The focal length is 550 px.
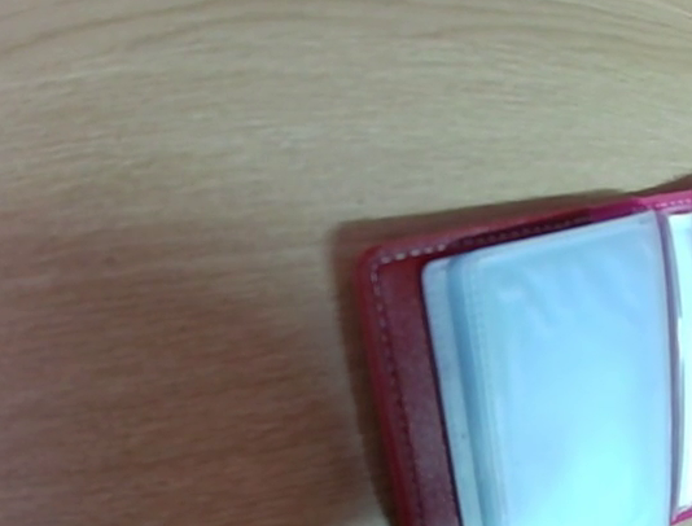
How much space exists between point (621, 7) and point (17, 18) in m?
0.15

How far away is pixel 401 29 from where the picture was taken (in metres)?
0.11

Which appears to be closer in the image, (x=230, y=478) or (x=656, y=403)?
(x=230, y=478)

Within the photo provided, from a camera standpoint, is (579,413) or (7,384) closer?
(7,384)

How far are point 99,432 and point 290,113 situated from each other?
0.233 ft

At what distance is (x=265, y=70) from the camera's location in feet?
0.33

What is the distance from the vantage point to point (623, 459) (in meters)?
0.12

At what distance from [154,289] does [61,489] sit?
4.6cm

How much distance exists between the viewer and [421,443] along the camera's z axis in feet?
0.34

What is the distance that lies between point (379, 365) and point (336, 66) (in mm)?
59

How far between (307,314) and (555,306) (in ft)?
0.17

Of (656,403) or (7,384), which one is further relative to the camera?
(656,403)

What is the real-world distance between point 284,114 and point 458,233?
0.135 feet

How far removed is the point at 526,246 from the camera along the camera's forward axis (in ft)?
0.35

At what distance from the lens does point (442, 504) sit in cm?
10.6

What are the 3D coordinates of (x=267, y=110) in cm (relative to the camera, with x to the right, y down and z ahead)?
(-1.5, -2.9, 10.1)

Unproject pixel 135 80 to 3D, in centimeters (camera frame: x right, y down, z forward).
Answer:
(-4.1, -3.5, 9.3)

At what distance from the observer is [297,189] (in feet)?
0.34

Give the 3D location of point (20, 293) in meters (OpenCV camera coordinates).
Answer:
(-0.062, 0.004, 0.088)

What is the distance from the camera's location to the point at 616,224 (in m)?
0.11

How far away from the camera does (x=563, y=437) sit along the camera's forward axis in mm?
110
